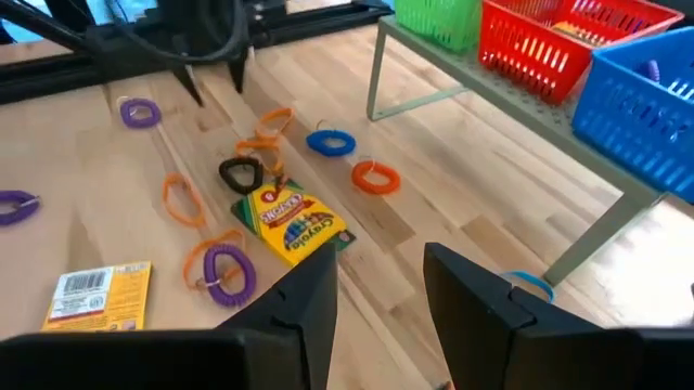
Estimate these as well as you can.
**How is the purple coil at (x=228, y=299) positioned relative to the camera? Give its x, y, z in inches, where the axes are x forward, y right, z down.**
11.6, -4.2, 3.5

